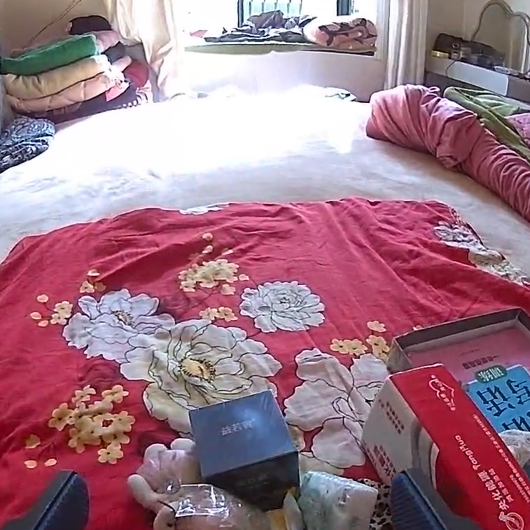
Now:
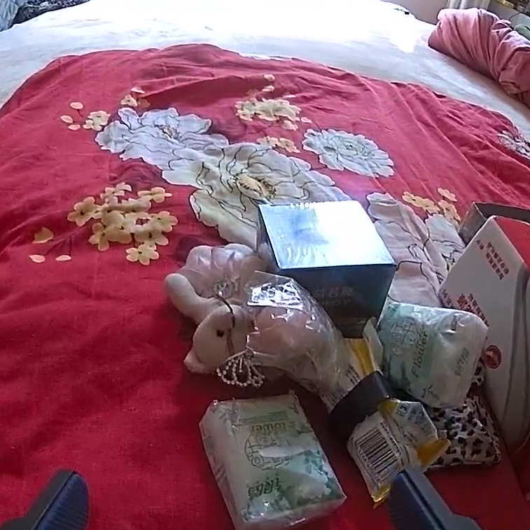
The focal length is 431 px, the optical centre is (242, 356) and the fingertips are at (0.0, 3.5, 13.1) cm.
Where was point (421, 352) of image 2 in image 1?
[323, 520]
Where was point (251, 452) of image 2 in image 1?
out of view
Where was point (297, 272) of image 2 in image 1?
[217, 475]
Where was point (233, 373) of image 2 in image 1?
out of view
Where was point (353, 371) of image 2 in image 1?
out of view
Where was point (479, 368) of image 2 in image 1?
[376, 518]
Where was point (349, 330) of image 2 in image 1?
[274, 501]
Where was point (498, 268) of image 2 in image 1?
[396, 424]
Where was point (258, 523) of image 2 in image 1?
out of view
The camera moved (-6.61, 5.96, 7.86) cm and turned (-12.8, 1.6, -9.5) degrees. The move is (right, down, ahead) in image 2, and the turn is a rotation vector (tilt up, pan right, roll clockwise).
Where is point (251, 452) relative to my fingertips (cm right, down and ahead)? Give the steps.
Same point in image 1: out of view, so can't triangulate
Estimated depth ≈ 20.9 cm
Right of the camera = (x − centre x) × depth ÷ focal length = (251 − 242) × 20.9 ÷ 431 = 0.4 cm
Down from the camera = (y − centre y) × depth ÷ focal length = (452 − 356) × 20.9 ÷ 431 = 4.7 cm
Offset = (right, down, depth) − fingertips = (0.4, 4.7, 20.9) − (0.0, 3.5, 13.1) = (0.4, 1.2, 7.8) cm
Between the fingers? no
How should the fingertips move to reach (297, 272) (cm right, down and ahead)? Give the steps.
Same point in image 1: (217, 475)
Lens distortion: small
Corrected for the turn = (217, 475) rotated by (12.8, -1.6, 9.5) degrees = (195, 370)
Shift in x = 195 − 297 = -102 px
Pixels from centre = 195 − 242 = -47 px
Depth = (focal length × move right − pixels from centre × move ahead) ÷ shift = (431 × (-6.61) − (-47) × 7.86) ÷ (-102) = (-2848.91 − (-369.42)) ÷ (-102) = -2479.49 ÷ (-102) = 24.3 cm
Right of the camera ≈ 3.2 cm
Down from the camera ≈ -4.9 cm
Offset = (right, down, depth) − fingertips = (3.2, -4.9, 24.3) − (0.0, 3.5, 13.1) = (3.2, -8.4, 11.2) cm
Between the fingers? no
